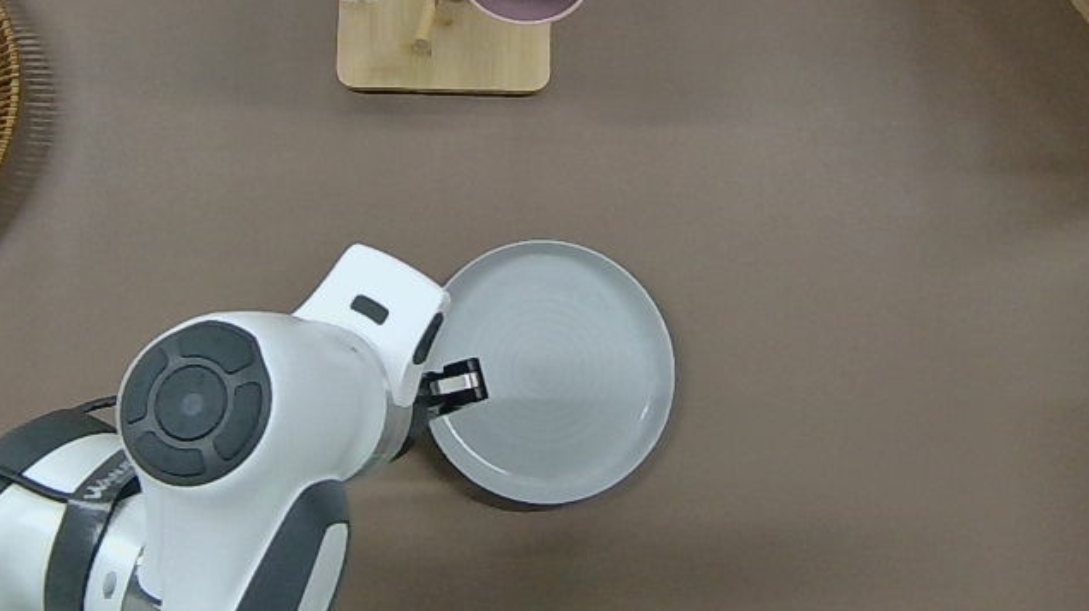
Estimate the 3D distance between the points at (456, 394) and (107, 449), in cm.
24.6
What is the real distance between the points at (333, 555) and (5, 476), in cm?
15.6
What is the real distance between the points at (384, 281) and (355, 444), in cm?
9.6
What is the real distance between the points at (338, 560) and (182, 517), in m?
0.09
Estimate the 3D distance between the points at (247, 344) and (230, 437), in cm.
4.0
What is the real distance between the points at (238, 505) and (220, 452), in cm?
2.8
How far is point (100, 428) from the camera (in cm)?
58.9
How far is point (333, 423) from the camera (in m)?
0.54
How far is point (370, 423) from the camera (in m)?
0.60
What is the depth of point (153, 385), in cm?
50.5
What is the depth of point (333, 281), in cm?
65.2
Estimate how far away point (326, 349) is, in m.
0.55
